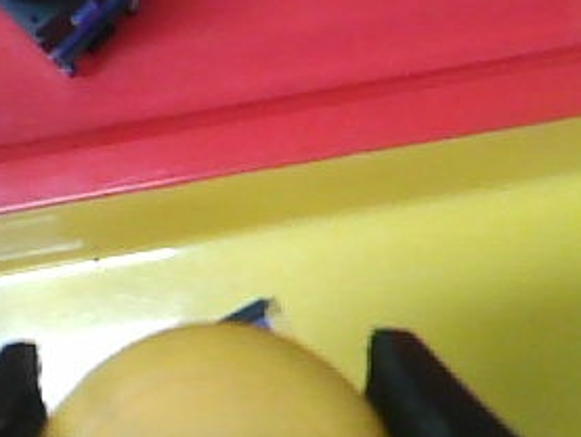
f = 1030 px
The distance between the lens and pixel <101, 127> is 285 mm.
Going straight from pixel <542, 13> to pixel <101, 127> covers 126 mm.
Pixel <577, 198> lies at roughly 284 mm from the camera.
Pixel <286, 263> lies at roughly 282 mm from the camera.
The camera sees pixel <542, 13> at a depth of 289 mm.
